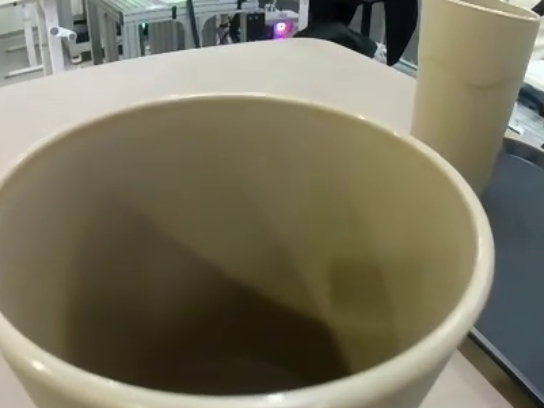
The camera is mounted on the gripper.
**Question:** What's the camera's distance to pixel (x=371, y=64), in cm? Leave out the unit.
**Answer:** 67.7

**Question:** What's the camera's distance to pixel (x=219, y=386), in cm? Leave out the unit.
**Answer:** 14.7

**Question:** What's the camera's distance to pixel (x=196, y=365), in cm? Leave out the unit.
**Answer:** 14.4

**Question:** What's the camera's distance to pixel (x=224, y=69), in cm? Leave out the unit.
**Answer:** 61.4

**Question:** What's the camera's distance to pixel (x=357, y=319), in cm? Leave out the unit.
**Answer:** 12.1

